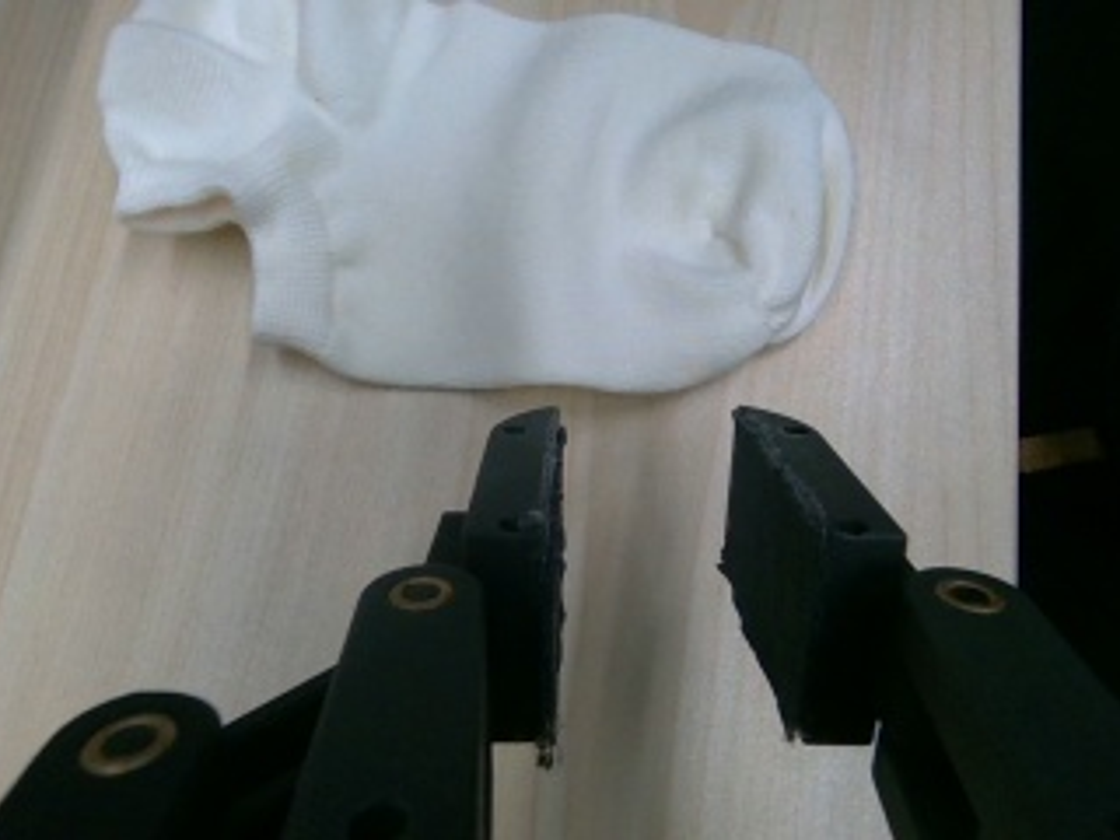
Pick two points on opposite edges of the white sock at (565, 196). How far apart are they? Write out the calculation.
True size ≈ 14.3 cm
Endpoints: (122, 187), (850, 202)
Apparent size = sqrt((850 - 122)^2 + (202 - 187)^2) = 728 px
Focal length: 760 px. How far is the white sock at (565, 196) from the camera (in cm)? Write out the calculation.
Depth = focal length * true size / apparent size = 760 * 14.3 / 728 = 14.9 cm
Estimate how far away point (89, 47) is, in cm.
16.6
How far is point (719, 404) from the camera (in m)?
0.147
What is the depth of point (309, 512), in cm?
14.4
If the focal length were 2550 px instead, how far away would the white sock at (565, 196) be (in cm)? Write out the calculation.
Depth = focal length * true size / apparent size = 2550 * 14.3 / 728 = 50.1 cm
